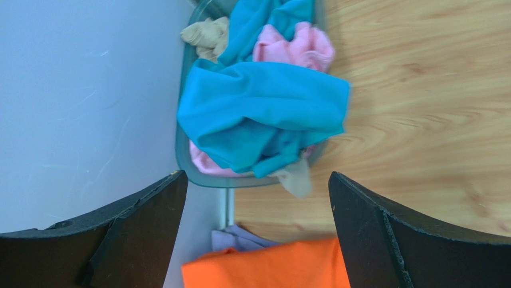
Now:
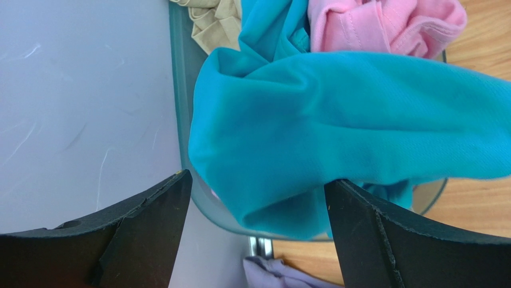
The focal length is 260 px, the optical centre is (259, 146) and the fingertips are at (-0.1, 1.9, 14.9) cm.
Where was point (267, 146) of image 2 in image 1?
[218, 107]
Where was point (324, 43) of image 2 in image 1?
[260, 61]
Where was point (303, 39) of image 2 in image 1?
[250, 59]
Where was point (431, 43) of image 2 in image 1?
[318, 65]
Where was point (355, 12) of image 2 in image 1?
[273, 45]
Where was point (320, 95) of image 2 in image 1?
[249, 82]
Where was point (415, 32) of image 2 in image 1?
[307, 57]
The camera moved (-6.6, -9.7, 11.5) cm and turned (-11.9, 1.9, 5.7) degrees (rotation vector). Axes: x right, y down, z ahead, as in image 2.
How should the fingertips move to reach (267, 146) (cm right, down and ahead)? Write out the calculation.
In image 1: (218, 107)
Lens distortion: small
Corrected for the turn = (218, 107) rotated by (11.9, -1.9, -5.7) degrees = (200, 54)
Disparity in y = 54 − 146 = -92 px
Pixels from centre = 54 − 146 = -92 px
Depth = (focal length × move down − pixels from centre × move ahead) ÷ disparity = (260 × (-9.7) − (-92) × 11.5) ÷ (-92) = (-2522 − (-1058)) ÷ (-92) = -1464 ÷ (-92) = 15.9 cm
Right of the camera = (x − centre x) × depth ÷ focal length = (267 − 259) × 15.9 ÷ 260 = 0.5 cm
Down from the camera = (y − centre y) × depth ÷ focal length = (146 − 146) × 15.9 ÷ 260 = 0.0 cm
Offset = (right, down, depth) − fingertips = (0.5, 0.0, 15.9) − (-0.1, 1.9, 14.9) = (0.6, -1.9, 1.0) cm
Between the fingers? no
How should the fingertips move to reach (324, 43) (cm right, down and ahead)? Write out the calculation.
In image 1: (260, 61)
Lens distortion: small
Corrected for the turn = (260, 61) rotated by (11.9, -1.9, -5.7) degrees = (239, -3)
Disparity in x = 239 − 324 = -85 px
Pixels from centre = 239 − 259 = -20 px
Depth = (focal length × move right − pixels from centre × move ahead) ÷ disparity = (260 × (-6.6) − (-20) × 11.5) ÷ (-85) = (-1716 − (-230)) ÷ (-85) = -1486 ÷ (-85) = 17.5 cm
Right of the camera = (x − centre x) × depth ÷ focal length = (324 − 259) × 17.5 ÷ 260 = 4.4 cm
Down from the camera = (y − centre y) × depth ÷ focal length = (43 − 146) × 17.5 ÷ 260 = -6.9 cm
Offset = (right, down, depth) − fingertips = (4.4, -6.9, 17.5) − (-0.1, 1.9, 14.9) = (4.5, -8.8, 2.6) cm
Between the fingers? no
